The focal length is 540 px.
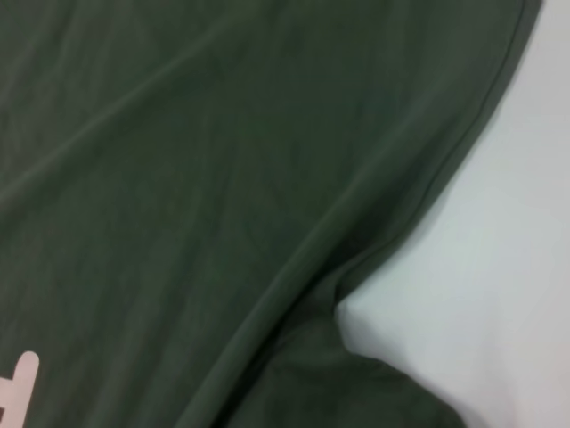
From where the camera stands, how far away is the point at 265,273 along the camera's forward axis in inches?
9.40

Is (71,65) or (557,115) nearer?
(557,115)

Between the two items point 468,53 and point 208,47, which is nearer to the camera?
point 468,53

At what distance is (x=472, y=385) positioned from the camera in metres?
0.202

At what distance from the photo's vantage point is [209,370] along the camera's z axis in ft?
0.763

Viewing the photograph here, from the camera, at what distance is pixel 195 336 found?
0.239m

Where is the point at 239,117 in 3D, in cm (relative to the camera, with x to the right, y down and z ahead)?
(-2.5, -4.9, 26.9)

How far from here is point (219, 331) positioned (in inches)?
9.32

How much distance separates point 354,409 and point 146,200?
14.2cm

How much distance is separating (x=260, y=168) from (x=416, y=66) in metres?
0.085

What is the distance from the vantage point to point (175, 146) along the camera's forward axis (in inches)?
10.83

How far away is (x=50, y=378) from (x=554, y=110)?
25.4 centimetres

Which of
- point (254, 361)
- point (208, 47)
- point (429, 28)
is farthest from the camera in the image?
point (208, 47)

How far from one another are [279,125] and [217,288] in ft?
0.272

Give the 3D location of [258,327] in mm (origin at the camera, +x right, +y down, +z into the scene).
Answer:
(-12, 44, 211)

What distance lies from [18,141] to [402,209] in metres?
0.223

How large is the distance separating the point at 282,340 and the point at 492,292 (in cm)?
8.3

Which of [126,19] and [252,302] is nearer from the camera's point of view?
[252,302]

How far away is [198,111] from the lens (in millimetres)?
277

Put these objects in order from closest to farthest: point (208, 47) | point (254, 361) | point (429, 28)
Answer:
point (254, 361) → point (429, 28) → point (208, 47)

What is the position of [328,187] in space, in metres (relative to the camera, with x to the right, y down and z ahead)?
(0.017, -0.013, 0.242)

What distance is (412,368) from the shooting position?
0.691ft

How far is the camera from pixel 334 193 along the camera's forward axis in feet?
0.788
